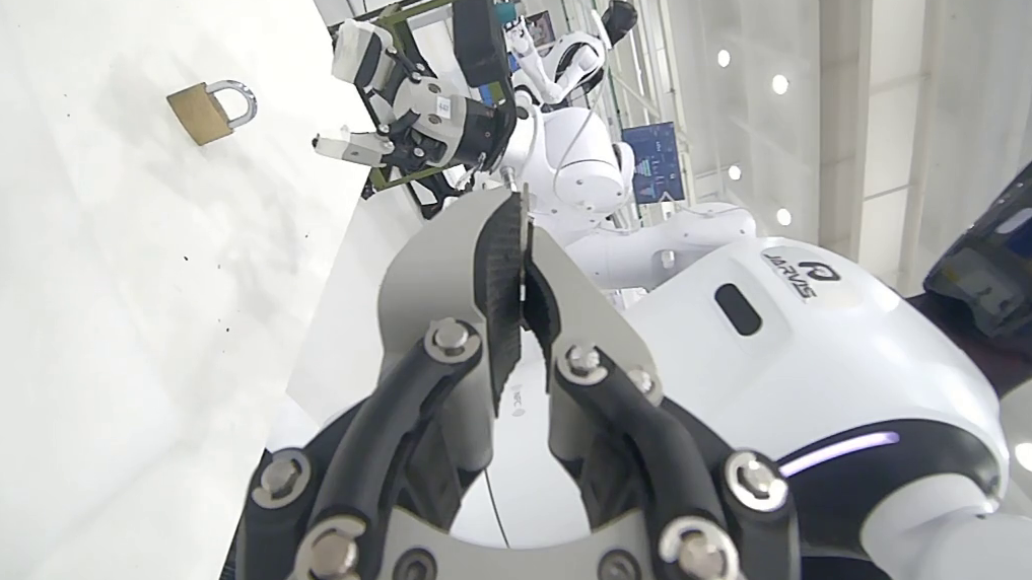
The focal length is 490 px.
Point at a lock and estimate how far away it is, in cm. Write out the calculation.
Location: (210, 114)
Opposite edges: (205, 83), (226, 136)
Size in pixels = √((226 − 205)² + (136 − 83)²) = 57 px
Real size ≈ 4.3 cm
Distance = focal length × real size / size in pixels = 490 × 4.3 / 57 = 37.0 cm
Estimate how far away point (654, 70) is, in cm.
575.7
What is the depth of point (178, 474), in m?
0.289
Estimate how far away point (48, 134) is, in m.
0.267
